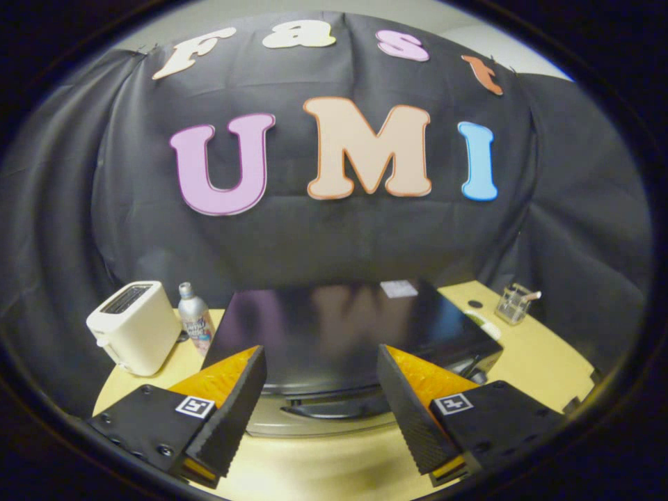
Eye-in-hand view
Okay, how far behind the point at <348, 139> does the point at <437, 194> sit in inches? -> 3.8 inches
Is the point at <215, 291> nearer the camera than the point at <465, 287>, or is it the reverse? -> the point at <215, 291>
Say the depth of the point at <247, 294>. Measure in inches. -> 12.4 inches
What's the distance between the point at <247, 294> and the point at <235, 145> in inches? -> 17.0 inches
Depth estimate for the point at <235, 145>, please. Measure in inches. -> 18.9 inches
